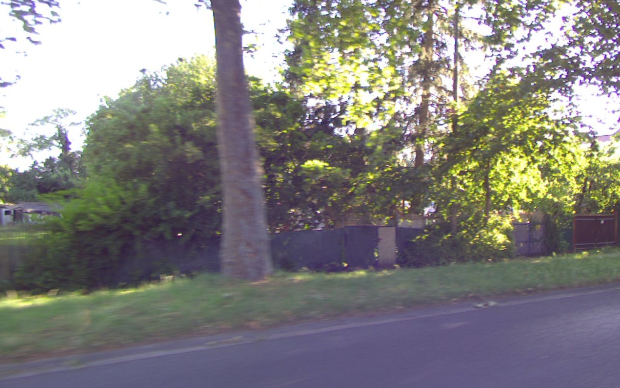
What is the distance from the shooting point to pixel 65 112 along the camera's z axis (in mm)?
51329

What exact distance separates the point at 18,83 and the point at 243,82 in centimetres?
430

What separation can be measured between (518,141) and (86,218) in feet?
42.3

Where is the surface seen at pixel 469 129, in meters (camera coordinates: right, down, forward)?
(6.02, -2.34, 18.26)

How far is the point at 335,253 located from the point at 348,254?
0.56m

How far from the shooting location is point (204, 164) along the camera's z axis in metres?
13.4

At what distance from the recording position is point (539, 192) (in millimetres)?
24775

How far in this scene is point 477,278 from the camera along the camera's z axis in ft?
26.8

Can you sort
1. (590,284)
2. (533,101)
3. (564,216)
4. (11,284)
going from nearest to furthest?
(590,284) < (11,284) < (533,101) < (564,216)

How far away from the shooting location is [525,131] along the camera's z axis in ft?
56.8

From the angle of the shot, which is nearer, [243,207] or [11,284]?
[243,207]

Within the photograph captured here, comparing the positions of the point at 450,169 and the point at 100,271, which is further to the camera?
the point at 450,169

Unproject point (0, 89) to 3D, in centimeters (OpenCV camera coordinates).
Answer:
(-525, -169, 801)

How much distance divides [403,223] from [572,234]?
11241mm

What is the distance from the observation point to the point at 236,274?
7.30m

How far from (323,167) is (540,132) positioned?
7.07 m

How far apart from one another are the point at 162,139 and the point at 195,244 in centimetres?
324

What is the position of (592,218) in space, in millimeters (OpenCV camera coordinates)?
(14447, 1188, 24917)

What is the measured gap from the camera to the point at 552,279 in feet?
27.5

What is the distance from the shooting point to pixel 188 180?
42.8 ft

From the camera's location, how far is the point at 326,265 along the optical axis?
1599cm

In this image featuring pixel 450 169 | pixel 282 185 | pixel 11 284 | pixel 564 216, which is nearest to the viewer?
pixel 11 284

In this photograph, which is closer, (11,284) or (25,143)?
(11,284)
